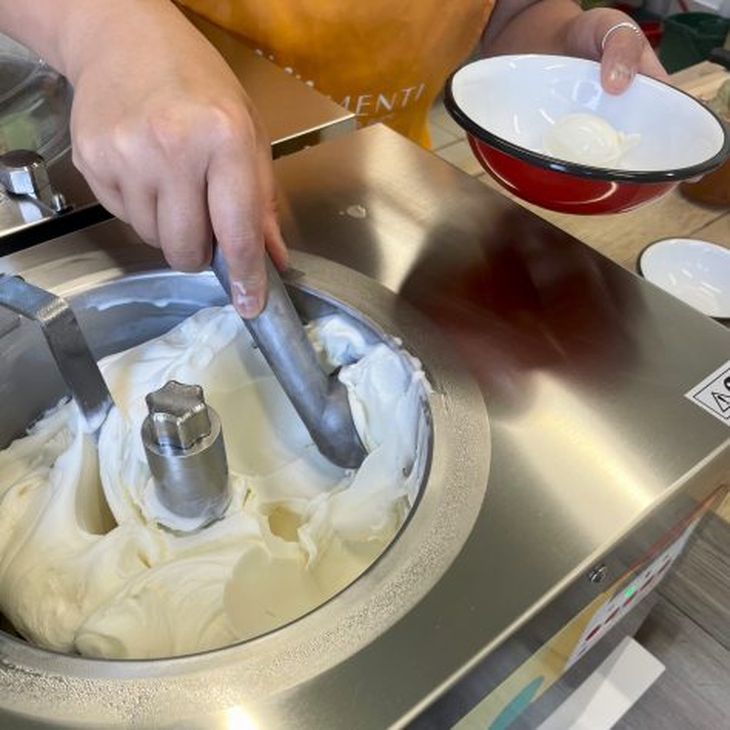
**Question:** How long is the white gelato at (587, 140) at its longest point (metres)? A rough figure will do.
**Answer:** 0.05 metres

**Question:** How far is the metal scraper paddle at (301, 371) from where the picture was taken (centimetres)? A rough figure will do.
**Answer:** 55 centimetres

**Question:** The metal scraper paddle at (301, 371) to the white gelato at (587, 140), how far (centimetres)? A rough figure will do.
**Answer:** 21 centimetres

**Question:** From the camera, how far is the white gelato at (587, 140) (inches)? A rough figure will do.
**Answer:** 25 inches

